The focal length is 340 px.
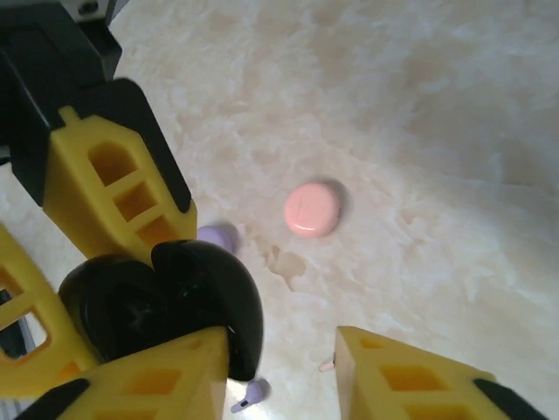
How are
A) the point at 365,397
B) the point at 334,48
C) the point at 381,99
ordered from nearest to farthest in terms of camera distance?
the point at 365,397 < the point at 381,99 < the point at 334,48

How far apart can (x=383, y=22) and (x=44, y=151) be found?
355 millimetres

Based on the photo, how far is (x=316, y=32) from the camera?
37.4 centimetres

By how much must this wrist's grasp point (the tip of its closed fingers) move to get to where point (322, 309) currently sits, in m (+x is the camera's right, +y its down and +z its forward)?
(0.034, 0.042, 0.186)

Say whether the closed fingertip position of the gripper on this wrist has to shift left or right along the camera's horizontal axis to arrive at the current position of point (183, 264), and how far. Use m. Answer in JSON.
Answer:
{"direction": "left", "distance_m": 0.025}

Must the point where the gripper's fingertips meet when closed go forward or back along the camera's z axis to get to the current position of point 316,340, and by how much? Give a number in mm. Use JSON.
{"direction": "forward", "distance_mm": 180}

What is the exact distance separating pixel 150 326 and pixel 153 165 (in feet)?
0.138

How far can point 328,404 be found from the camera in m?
0.255

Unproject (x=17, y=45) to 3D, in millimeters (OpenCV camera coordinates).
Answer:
(-55, -35, 72)

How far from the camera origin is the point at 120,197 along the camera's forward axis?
0.088m

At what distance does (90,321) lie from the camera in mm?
76

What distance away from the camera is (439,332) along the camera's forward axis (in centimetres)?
24.2

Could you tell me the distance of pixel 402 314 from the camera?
0.837 ft

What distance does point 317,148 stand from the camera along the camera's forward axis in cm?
32.8

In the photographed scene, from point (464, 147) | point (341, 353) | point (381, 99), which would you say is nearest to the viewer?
point (341, 353)

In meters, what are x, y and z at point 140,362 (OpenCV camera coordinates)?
(-0.029, 0.031, 0.071)

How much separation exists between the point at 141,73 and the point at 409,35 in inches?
13.89

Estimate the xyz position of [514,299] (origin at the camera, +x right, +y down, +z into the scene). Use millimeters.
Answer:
(159, 58, 230)

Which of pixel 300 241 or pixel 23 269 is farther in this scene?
pixel 300 241

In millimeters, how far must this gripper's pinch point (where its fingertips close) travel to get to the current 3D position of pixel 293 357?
200

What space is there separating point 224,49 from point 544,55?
329mm

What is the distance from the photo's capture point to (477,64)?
0.955 ft

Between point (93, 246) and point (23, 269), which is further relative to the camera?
point (93, 246)

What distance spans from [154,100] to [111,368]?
0.439 meters

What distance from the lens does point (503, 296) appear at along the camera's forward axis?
0.766ft

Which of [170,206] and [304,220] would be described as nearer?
[170,206]
